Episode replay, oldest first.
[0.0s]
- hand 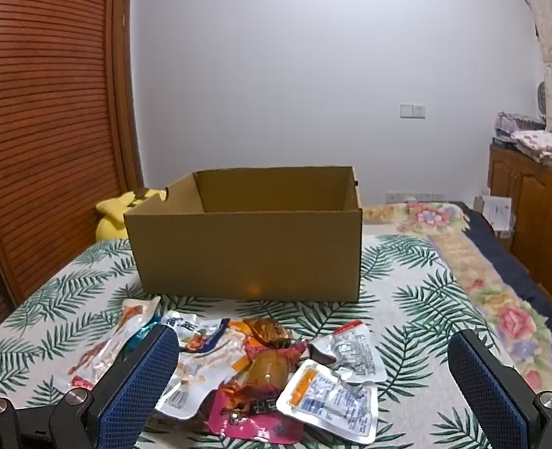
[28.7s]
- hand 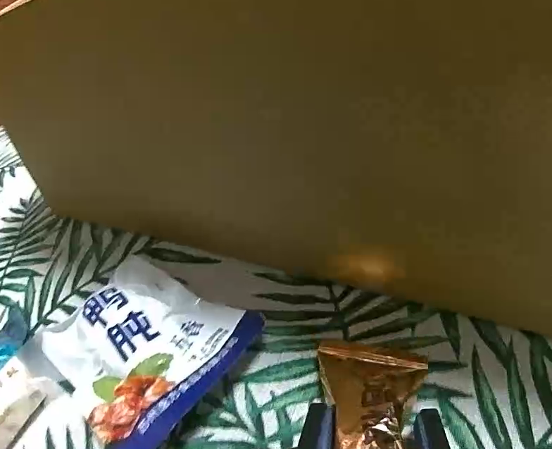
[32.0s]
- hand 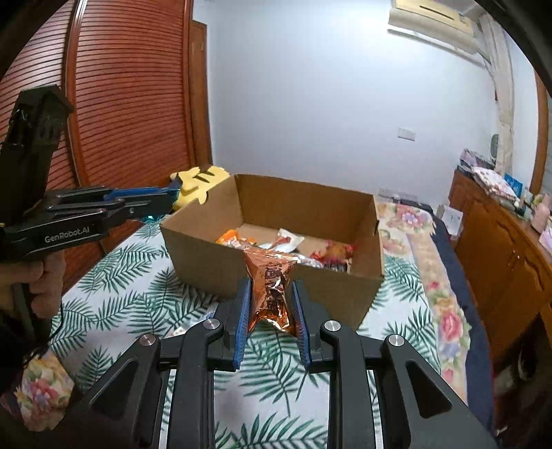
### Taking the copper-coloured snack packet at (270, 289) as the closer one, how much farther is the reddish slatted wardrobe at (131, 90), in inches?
The gap is 20.6 inches.

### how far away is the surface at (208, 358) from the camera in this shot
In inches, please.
It's about 2.6 inches away.

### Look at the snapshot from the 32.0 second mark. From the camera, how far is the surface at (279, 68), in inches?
Depth: 60.8 inches.

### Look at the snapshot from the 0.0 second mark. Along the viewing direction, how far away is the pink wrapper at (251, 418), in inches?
9.6 inches, roughly.

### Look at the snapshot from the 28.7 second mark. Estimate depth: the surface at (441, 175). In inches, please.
About 4.1 inches.

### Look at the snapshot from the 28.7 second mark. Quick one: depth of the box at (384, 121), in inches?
Somewhere near 3.9 inches.

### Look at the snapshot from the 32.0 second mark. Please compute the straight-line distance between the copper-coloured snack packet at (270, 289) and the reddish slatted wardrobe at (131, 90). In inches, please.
My estimate is 40.7 inches.

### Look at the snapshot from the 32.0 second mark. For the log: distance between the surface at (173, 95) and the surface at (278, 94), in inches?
They're about 44.8 inches apart.

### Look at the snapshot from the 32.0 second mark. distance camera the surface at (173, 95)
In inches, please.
It's roughly 35.0 inches from the lens.

